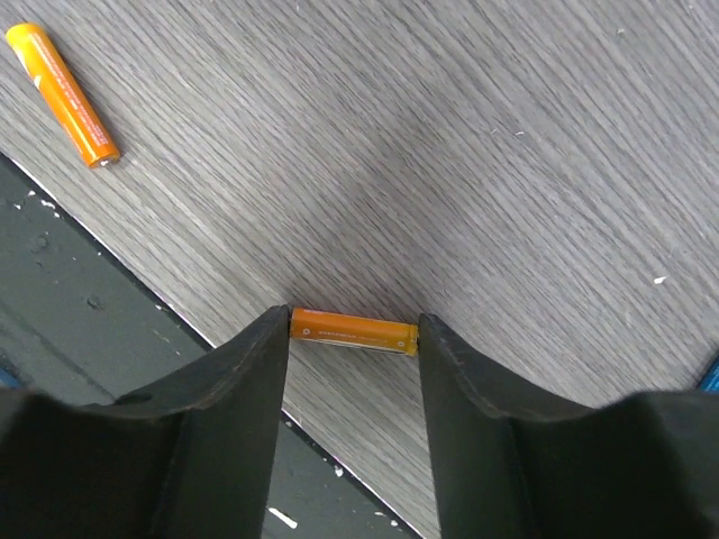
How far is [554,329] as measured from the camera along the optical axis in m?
0.151

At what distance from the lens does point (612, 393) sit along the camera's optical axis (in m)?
0.156

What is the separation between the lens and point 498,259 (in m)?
0.147

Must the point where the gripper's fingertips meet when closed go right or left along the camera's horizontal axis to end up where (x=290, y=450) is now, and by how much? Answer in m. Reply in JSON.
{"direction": "left", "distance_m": 0.023}

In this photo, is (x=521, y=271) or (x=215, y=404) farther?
(x=521, y=271)

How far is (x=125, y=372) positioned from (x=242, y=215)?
0.235 feet

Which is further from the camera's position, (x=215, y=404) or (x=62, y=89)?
(x=62, y=89)

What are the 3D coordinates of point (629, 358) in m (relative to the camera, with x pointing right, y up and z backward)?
(0.094, -0.031, -0.153)

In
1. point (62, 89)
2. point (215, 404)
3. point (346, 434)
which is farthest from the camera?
point (346, 434)

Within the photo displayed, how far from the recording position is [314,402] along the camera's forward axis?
0.158 m

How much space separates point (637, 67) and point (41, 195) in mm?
195

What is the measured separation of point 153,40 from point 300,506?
0.169m

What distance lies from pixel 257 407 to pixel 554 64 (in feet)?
0.426

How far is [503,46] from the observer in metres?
0.133

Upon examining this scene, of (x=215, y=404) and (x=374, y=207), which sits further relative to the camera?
(x=374, y=207)

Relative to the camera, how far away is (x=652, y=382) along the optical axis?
15.5cm

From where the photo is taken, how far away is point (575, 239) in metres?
0.145

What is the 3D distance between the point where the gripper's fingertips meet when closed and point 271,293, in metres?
0.029

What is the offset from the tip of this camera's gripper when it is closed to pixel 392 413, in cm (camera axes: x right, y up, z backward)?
(1.4, -3.4, -0.9)

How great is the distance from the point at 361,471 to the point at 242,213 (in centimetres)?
10.3

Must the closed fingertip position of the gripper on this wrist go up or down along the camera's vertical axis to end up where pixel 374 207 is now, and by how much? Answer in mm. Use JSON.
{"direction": "up", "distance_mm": 38}

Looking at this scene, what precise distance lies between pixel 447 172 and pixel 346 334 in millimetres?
62

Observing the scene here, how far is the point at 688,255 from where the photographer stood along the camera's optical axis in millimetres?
145

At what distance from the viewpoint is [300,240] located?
14.6cm

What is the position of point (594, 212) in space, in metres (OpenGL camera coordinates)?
(0.076, 0.018, -0.143)

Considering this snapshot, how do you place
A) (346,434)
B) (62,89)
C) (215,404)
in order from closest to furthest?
(215,404) < (62,89) < (346,434)

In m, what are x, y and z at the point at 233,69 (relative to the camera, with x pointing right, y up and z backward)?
(-0.040, 0.062, -0.136)
